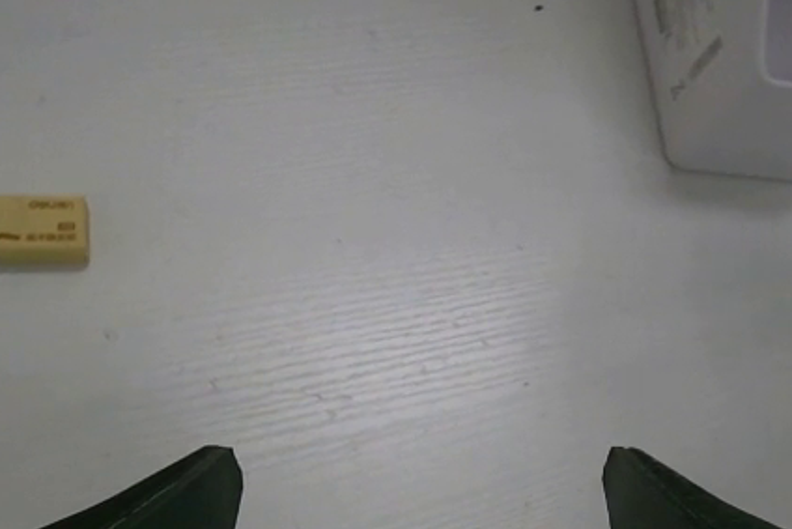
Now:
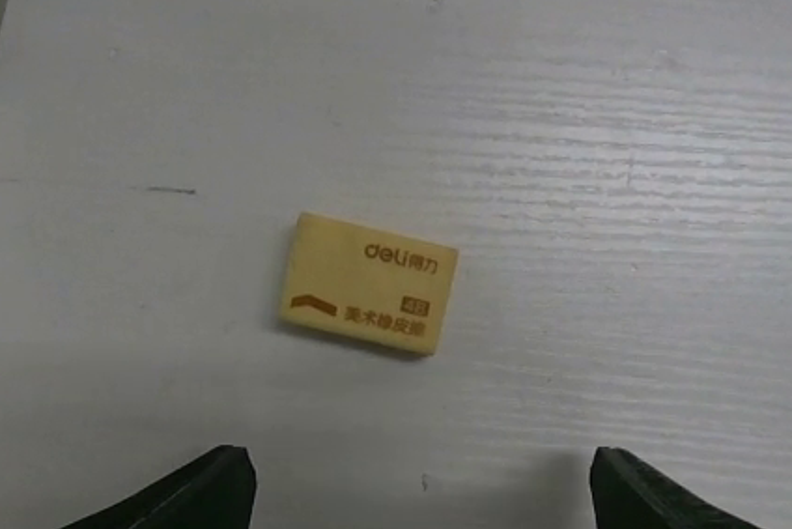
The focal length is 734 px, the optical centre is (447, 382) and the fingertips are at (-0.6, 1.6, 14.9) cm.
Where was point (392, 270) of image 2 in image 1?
[47, 211]
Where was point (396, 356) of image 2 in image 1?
[67, 267]
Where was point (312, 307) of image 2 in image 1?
[5, 238]
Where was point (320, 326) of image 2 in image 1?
[13, 247]
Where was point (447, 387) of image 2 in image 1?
[103, 279]
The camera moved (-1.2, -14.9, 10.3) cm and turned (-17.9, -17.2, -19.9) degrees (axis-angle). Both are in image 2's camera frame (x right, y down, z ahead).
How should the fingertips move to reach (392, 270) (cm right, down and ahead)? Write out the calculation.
Same point in image 1: (47, 211)
Lens distortion: small
With the camera's turn undone = (47, 211) rotated by (17.9, 17.2, 19.9) degrees = (382, -125)
Disparity in y = -125 - 270 = -395 px
Pixels from centre = -125 - 382 = -507 px
Depth = (focal length * move down - pixels from centre * move ahead) / disparity = (734 * (-14.9) - (-507) * 10.3) / (-395) = (-10936.6 - (-5222.1)) / (-395) = -5714.5 / (-395) = 14.5 cm
Right of the camera = (x - centre x) * depth / focal length = (392 - 447) * 14.5 / 734 = -1.1 cm
Down from the camera = (y - centre y) * depth / focal length = (270 - 382) * 14.5 / 734 = -2.2 cm
From the fingertips = (right, down, depth) - fingertips = (-1.1, -2.2, 14.5) - (-0.6, 1.6, 14.9) = (-0.5, -3.8, -0.4) cm
Between the fingers? no
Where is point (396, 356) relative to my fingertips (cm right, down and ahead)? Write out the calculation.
Same point in image 1: (67, 267)
Lens distortion: small
With the camera's turn undone = (67, 267) rotated by (17.9, 17.2, 19.9) degrees = (385, -55)
Disparity in y = -55 - 356 = -411 px
Pixels from centre = -55 - 382 = -437 px
Depth = (focal length * move down - pixels from centre * move ahead) / disparity = (734 * (-14.9) - (-437) * 10.3) / (-411) = (-10936.6 - (-4501.1)) / (-411) = -6435.5 / (-411) = 15.7 cm
Right of the camera = (x - centre x) * depth / focal length = (396 - 447) * 15.7 / 734 = -1.1 cm
Down from the camera = (y - centre y) * depth / focal length = (356 - 382) * 15.7 / 734 = -0.6 cm
From the fingertips = (right, down, depth) - fingertips = (-1.1, -0.6, 15.7) - (-0.6, 1.6, 14.9) = (-0.5, -2.2, 0.8) cm
Between the fingers? no
